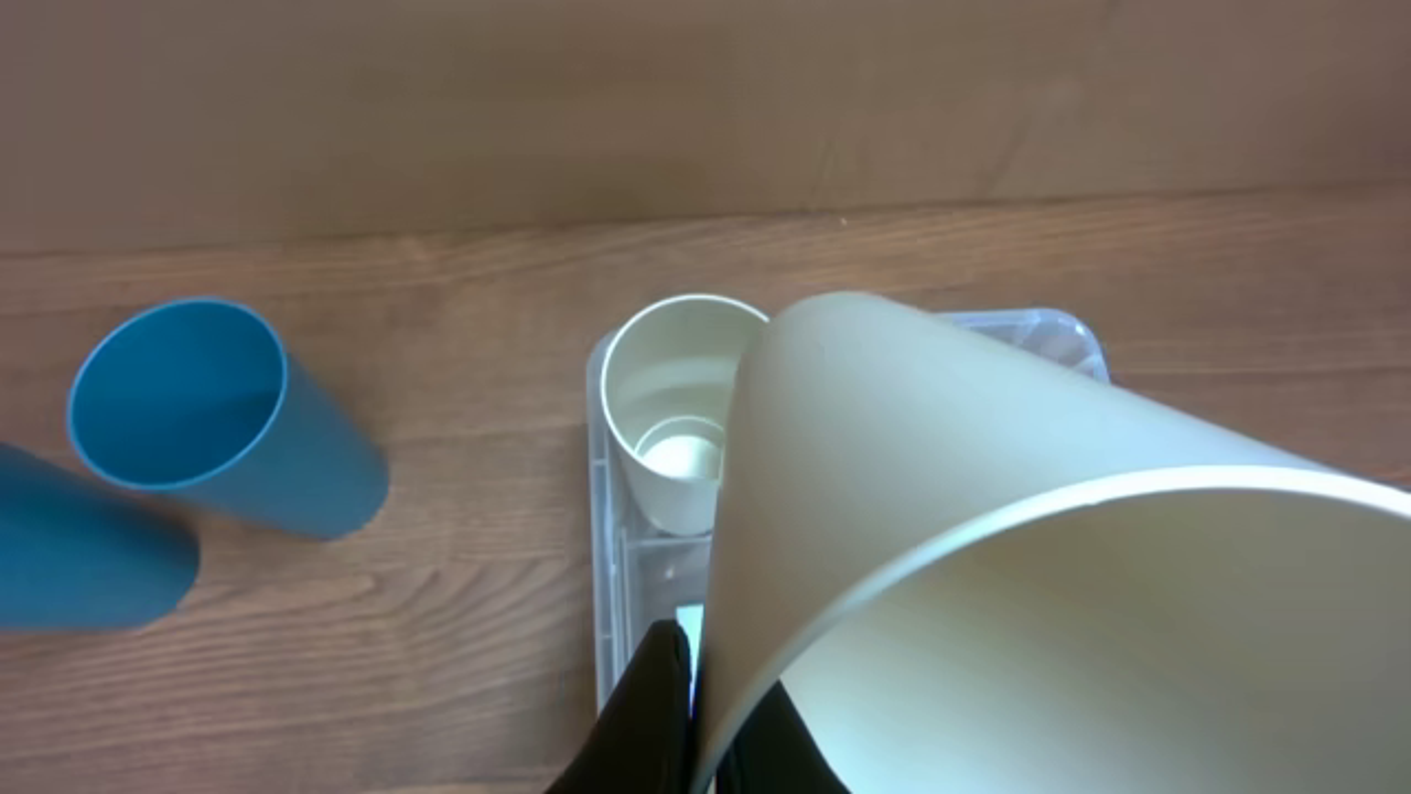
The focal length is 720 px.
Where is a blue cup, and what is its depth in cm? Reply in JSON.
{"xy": [208, 426], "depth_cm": 39.2}
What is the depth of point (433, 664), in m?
0.43
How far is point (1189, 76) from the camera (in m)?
0.47
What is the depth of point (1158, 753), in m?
0.11
